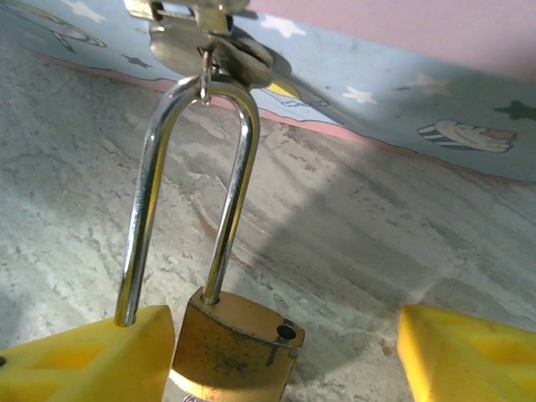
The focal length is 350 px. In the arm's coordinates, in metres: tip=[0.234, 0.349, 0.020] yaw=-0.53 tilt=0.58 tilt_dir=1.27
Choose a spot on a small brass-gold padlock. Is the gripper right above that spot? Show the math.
Small brass-gold padlock: pixel (237, 342)
Spot straight below the gripper: (287, 320)
Offset right in the image ≈ -0.010 m
Offset up in the image ≈ -0.001 m
Image right, in the arm's axes = (cos(yaw), sin(yaw)) = (cos(-0.53), sin(-0.53)) = (0.863, -0.506)
Image up, in the arm's axes = (-sin(yaw), cos(yaw)) = (0.506, 0.863)
Move = offset right × image right + offset up × image up = -0.010 × (0.863, -0.506) + (-0.001) × (0.506, 0.863) = (-0.009, 0.004) m
Goal = tip + move = (0.234, 0.349) + (-0.009, 0.004) = (0.225, 0.353) m
Length of the move = √((-0.009)² + 0.004²) = 0.010 m
Lined up (within 0.02 m)? 0.010 < 0.02, so yes
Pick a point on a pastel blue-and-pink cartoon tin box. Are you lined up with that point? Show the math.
Pastel blue-and-pink cartoon tin box: pixel (397, 84)
Spot straight below the gripper: (287, 320)
Offset right in the image ≈ 0.025 m
Offset up in the image ≈ 0.047 m
Image right, in the arm's axes = (cos(yaw), sin(yaw)) = (cos(-0.53), sin(-0.53)) = (0.863, -0.506)
Image up, in the arm's axes = (-sin(yaw), cos(yaw)) = (0.506, 0.863)
Move = offset right × image right + offset up × image up = 0.025 × (0.863, -0.506) + 0.047 × (0.506, 0.863) = (0.045, 0.028) m
Goal = tip + move = (0.234, 0.349) + (0.045, 0.028) = (0.279, 0.377) m
Length of the move = √(0.045² + 0.028²) = 0.053 m
Lined up (within 0.02 m)? 0.053 ≥ 0.02, so no
